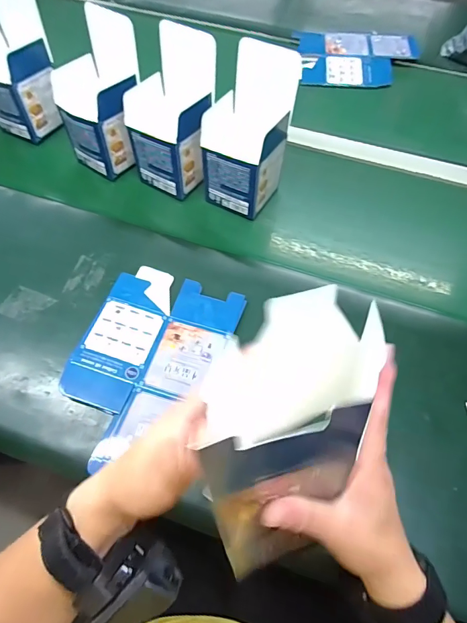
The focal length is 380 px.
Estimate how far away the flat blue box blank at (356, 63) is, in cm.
72.2
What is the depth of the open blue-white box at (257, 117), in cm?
50.0
